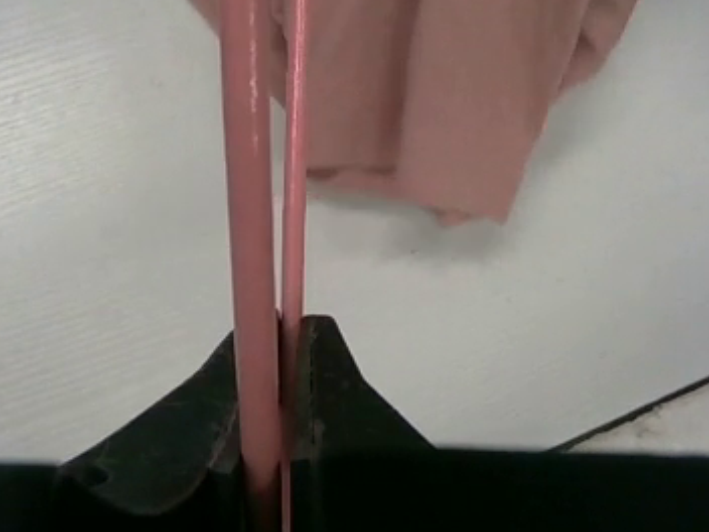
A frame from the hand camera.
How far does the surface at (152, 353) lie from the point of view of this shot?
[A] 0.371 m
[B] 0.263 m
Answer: [A] 0.371 m
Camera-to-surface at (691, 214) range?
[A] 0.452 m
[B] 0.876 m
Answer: [A] 0.452 m
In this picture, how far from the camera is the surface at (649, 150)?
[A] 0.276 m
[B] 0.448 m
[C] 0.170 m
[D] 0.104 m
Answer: [B] 0.448 m
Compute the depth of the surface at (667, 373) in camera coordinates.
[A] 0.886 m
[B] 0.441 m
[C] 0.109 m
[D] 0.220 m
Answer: [B] 0.441 m
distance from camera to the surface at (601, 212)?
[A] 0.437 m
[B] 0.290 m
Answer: [A] 0.437 m
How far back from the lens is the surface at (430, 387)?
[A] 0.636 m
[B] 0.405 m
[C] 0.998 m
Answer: [B] 0.405 m
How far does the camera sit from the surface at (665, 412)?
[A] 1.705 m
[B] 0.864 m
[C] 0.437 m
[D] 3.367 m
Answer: [C] 0.437 m
